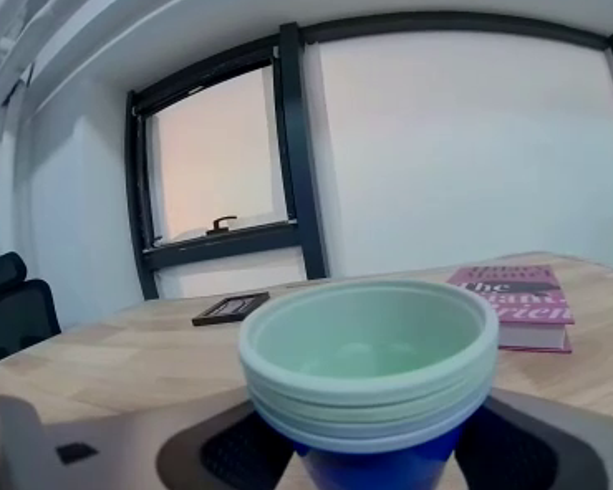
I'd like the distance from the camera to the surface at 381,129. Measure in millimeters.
929

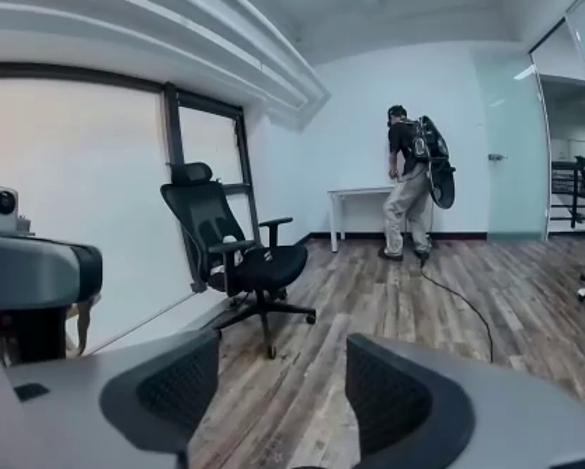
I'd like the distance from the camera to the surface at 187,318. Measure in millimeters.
1293

